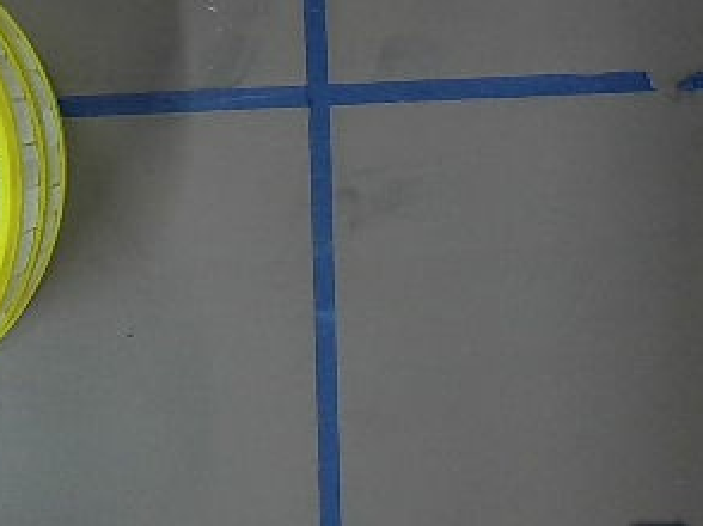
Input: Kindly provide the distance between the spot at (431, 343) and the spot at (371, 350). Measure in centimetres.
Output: 2.8 cm
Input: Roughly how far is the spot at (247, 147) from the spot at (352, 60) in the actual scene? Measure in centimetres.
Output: 6.3 cm
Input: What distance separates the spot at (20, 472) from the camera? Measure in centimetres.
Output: 52.4 cm
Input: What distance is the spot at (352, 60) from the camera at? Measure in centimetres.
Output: 50.8 cm
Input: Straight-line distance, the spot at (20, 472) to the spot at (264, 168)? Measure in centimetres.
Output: 18.5 cm
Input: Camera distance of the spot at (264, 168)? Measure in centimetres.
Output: 51.2 cm
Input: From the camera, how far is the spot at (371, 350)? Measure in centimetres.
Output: 53.3 cm
